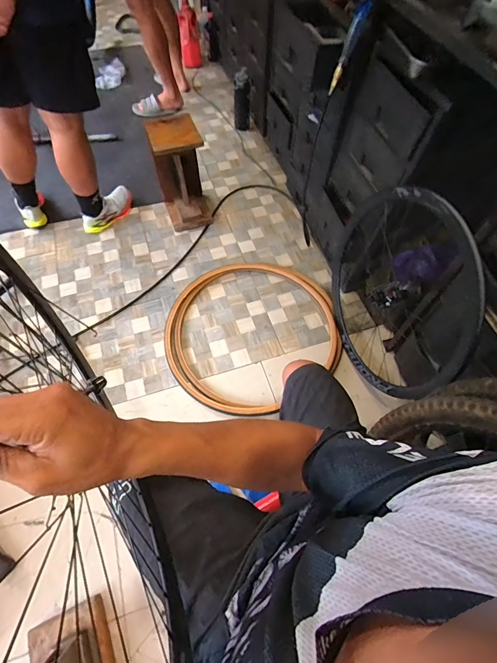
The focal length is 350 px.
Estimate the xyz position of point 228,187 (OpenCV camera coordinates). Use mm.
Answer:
(-103, -742, 1781)

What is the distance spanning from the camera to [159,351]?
1297 mm

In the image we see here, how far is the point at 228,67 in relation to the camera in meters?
2.199

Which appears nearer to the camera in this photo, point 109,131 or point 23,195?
point 23,195

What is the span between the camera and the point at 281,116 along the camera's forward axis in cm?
166.0

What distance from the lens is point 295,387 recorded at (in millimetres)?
749

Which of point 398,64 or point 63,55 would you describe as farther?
point 63,55

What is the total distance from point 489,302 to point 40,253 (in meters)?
1.640

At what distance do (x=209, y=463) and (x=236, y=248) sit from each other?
52.52 inches

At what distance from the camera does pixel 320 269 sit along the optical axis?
1.557 meters

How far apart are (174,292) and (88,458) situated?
4.106ft

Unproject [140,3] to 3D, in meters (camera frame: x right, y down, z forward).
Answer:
(-0.507, -1.539, 1.622)

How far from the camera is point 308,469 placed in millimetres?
383

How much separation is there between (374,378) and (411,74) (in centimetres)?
84.3

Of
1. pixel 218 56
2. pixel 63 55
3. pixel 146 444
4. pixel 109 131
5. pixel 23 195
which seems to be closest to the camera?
pixel 146 444

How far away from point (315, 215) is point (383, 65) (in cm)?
55.4

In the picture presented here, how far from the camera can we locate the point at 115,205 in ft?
5.231

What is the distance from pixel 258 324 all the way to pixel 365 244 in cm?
48.7

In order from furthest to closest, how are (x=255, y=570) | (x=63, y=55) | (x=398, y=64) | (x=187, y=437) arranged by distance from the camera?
(x=63, y=55) > (x=398, y=64) > (x=255, y=570) > (x=187, y=437)

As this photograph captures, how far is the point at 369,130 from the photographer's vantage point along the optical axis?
1.065 meters

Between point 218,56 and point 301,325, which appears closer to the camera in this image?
point 301,325

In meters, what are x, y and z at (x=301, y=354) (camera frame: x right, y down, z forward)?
(0.197, 0.084, 1.285)

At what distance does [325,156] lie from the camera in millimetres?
1266
